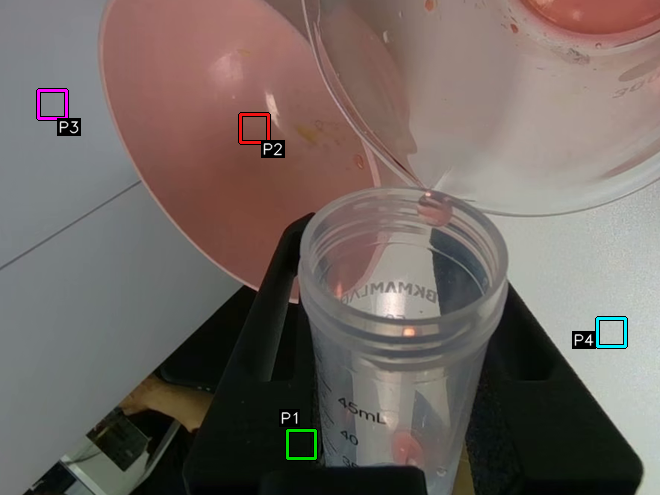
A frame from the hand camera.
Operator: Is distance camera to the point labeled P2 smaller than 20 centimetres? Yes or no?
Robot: No
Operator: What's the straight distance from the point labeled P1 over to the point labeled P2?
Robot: 22.3 centimetres
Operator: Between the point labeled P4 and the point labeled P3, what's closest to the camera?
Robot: The point labeled P4
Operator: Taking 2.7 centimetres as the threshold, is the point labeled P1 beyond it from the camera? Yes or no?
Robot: Yes
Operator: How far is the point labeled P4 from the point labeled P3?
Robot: 33.3 centimetres
